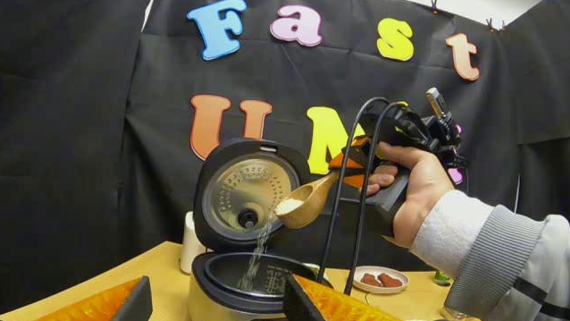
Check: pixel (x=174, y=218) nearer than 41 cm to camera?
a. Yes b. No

b.

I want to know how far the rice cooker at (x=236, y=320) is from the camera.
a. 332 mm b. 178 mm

a.

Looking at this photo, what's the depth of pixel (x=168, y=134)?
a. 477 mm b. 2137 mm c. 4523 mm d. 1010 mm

d.

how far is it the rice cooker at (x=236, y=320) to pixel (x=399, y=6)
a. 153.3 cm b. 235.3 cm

a.

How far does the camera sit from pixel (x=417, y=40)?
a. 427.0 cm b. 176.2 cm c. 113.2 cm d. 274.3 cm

c.

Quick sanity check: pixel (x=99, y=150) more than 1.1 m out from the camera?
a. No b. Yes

a.

